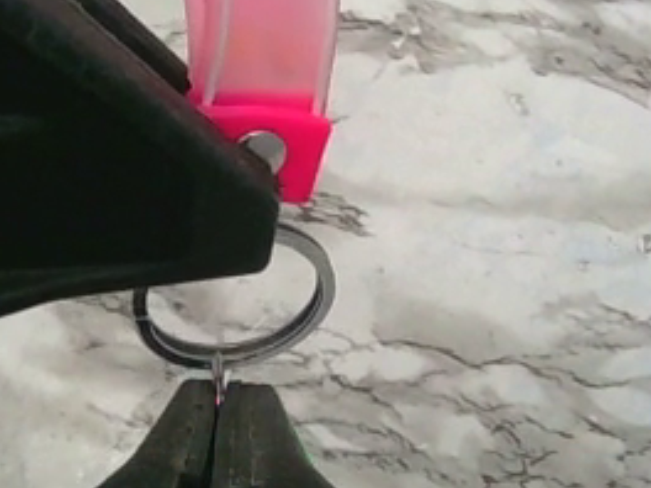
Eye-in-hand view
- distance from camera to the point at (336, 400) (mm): 346
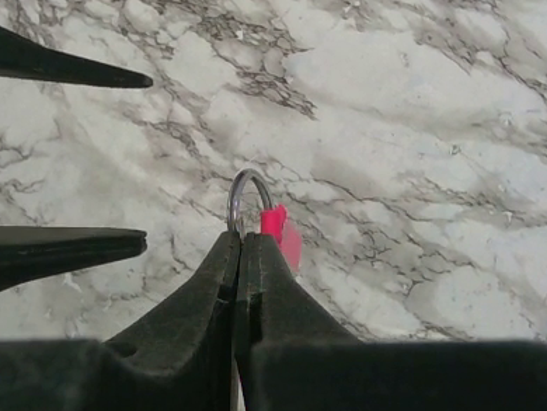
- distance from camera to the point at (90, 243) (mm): 171
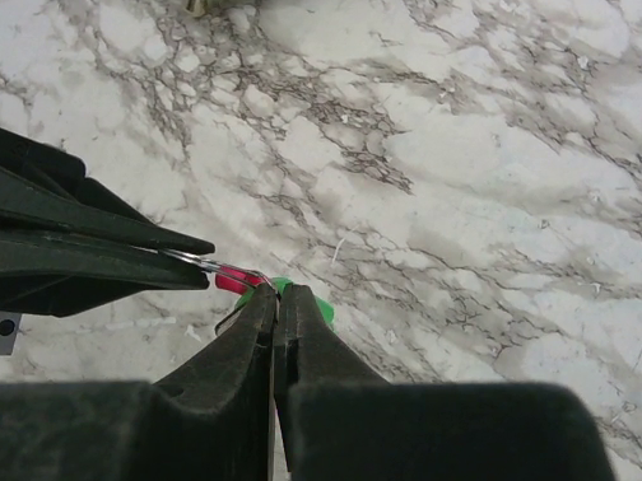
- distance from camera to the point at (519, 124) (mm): 415
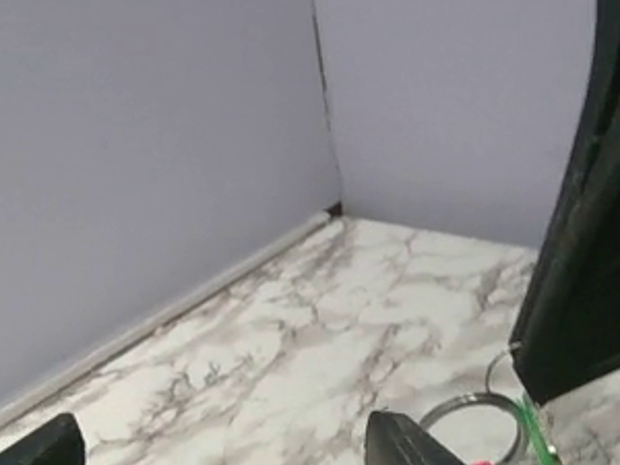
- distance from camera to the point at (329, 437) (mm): 550
